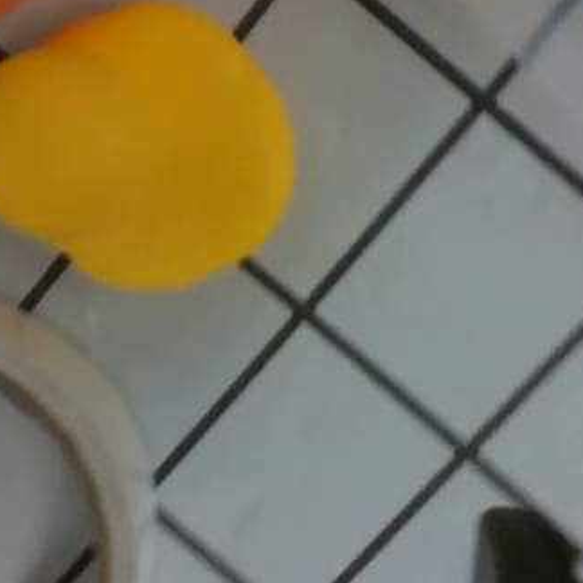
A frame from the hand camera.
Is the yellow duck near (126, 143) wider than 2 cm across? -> yes
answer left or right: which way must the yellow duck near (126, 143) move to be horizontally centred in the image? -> right
